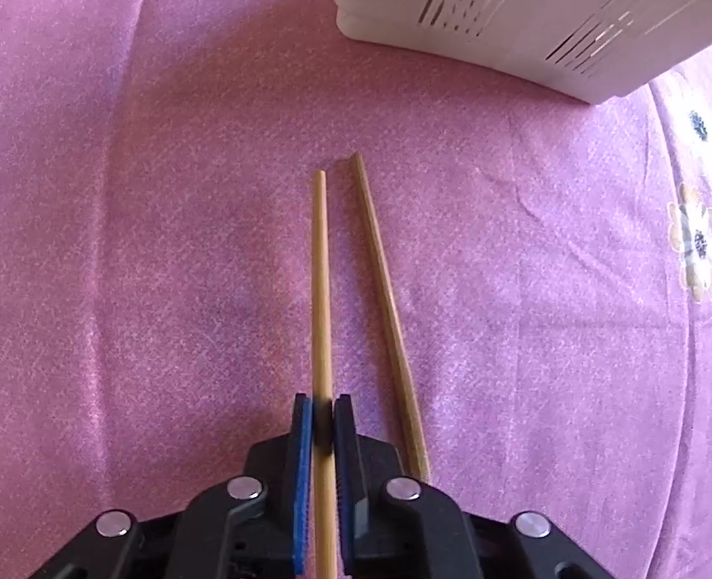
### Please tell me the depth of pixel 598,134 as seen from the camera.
About 16.4 centimetres

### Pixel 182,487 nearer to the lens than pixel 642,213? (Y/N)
Y

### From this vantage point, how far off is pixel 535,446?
About 14.7 centimetres

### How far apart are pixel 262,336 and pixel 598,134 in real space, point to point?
About 17.5 centimetres

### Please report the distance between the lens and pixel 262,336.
About 13.3 centimetres

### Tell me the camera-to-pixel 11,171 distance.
About 12.0 centimetres

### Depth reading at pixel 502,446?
About 14.4 centimetres

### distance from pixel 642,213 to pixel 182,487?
About 23.0 centimetres

